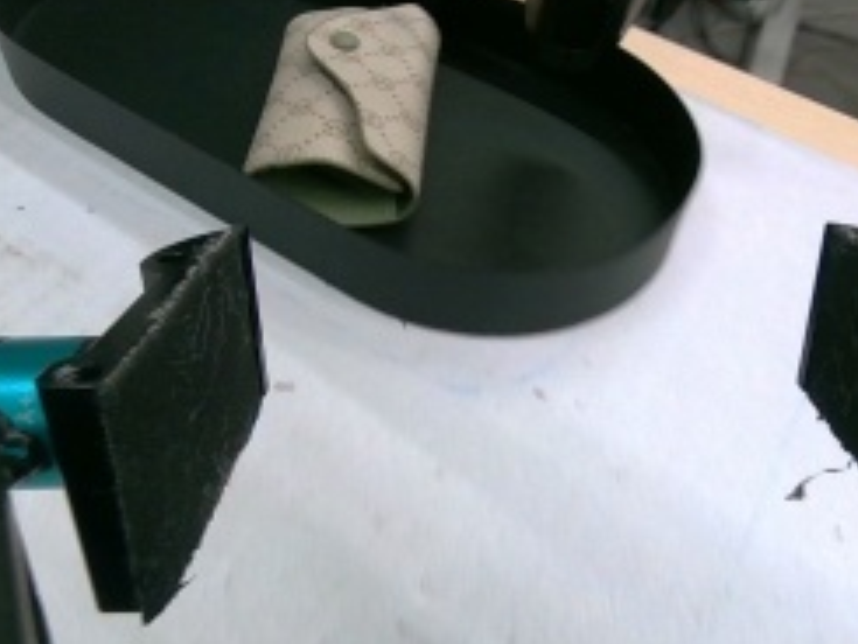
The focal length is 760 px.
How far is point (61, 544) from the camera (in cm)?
18.3
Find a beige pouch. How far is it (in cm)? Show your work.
Pixel: (334, 152)
Endpoints: (268, 100), (424, 121)
Span in the image = √((424 − 268)² + (121 − 100)²) = 157 px
Actual span ≈ 5.5 cm
Distance = focal length × actual span ÷ span in the image = 760 × 5.5 ÷ 157 = 26.6 cm
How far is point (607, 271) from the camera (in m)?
0.229
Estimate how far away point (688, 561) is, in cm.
19.9
